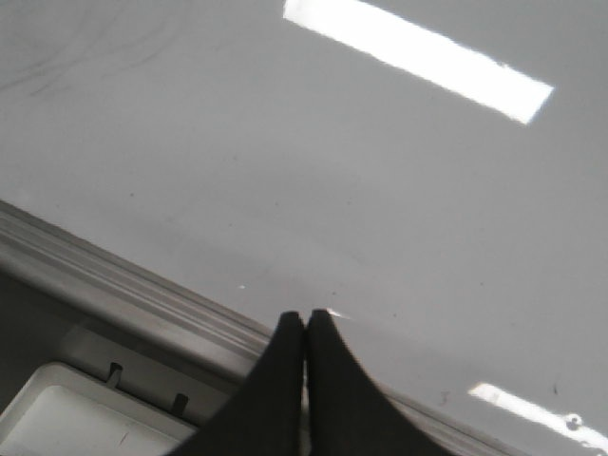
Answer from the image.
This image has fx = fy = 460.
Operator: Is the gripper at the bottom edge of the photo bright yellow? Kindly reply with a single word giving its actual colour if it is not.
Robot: Black
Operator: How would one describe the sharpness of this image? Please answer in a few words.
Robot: Somewhat soft and slightly blurry
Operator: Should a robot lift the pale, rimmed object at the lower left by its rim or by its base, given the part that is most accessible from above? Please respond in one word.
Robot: Rim
Operator: Lateral offset direction of the white tray @ (66, 417) relative to the TCP: left or right?
Robot: Looks like left.
Operator: The white tray @ (66, 417) is how far from the camera, in centimetres? A rough figure will do.
Robot: Looks like 27 cm.
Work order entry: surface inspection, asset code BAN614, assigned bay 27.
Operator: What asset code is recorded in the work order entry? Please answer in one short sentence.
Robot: The recorded asset code is BAN614.
